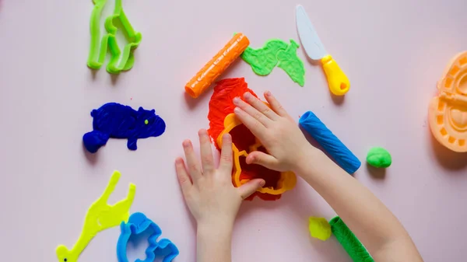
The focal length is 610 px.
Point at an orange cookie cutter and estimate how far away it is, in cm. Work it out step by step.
Position in the image: (237, 171)
Edge pixels: (222, 131), (282, 193)
Apparent size = sqrt((282 - 222)^2 + (193 - 131)^2) = 86 px
Physical size: about 11.1 cm
Depth = focal length * physical size / apparent size = 610 * 11.1 / 86 = 78.7 cm
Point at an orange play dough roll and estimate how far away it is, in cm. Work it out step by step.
Position in the image: (217, 65)
Edge pixels: (188, 94), (246, 36)
Apparent size = sqrt((246 - 188)^2 + (94 - 36)^2) = 82 px
Physical size: about 10.2 cm
Depth = focal length * physical size / apparent size = 610 * 10.2 / 82 = 75.9 cm
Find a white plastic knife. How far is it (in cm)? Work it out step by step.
Position in the image: (321, 54)
Edge pixels: (296, 8), (344, 94)
Apparent size = sqrt((344 - 296)^2 + (94 - 8)^2) = 98 px
Physical size: about 13.2 cm
Depth = focal length * physical size / apparent size = 610 * 13.2 / 98 = 82.2 cm
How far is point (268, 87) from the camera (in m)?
0.793
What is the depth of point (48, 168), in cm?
70.5
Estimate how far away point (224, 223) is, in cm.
72.7
